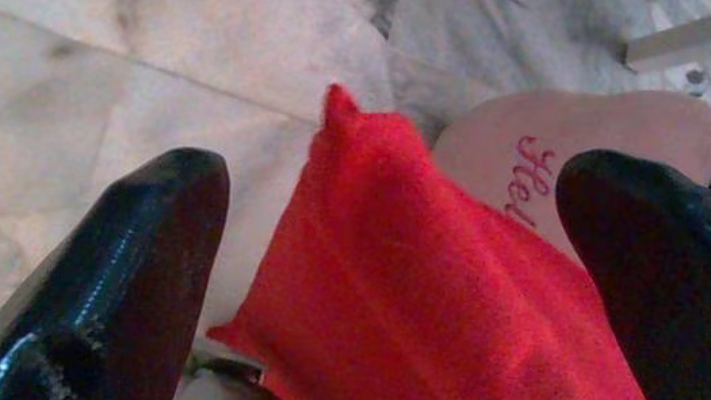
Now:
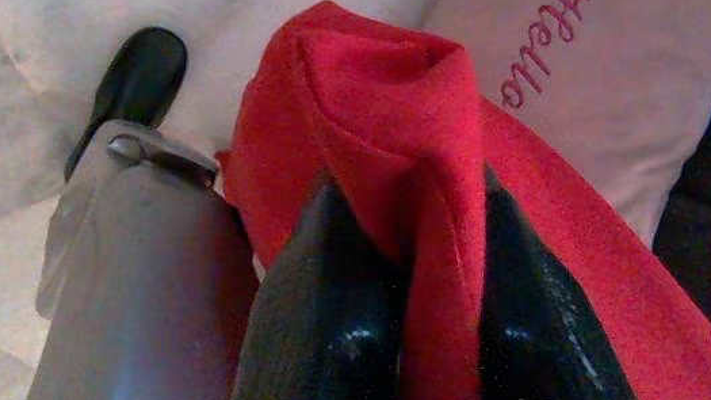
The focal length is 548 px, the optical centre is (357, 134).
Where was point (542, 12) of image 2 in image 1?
[516, 172]
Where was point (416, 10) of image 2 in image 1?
hidden
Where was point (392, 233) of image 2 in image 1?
moved
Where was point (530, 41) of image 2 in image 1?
[512, 198]
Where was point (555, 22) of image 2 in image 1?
[530, 179]
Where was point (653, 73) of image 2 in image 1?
hidden
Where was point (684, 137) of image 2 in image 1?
hidden
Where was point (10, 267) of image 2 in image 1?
out of view
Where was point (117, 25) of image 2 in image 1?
hidden
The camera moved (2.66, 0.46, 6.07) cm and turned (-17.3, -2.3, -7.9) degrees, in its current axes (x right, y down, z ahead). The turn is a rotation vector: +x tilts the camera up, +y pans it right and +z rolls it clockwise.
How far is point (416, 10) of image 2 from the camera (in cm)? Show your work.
In image 1: hidden, so can't triangulate
Depth ≈ 69.1 cm
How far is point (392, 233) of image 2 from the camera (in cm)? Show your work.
In image 1: it moved, so can't triangulate
Depth ≈ 6.2 cm
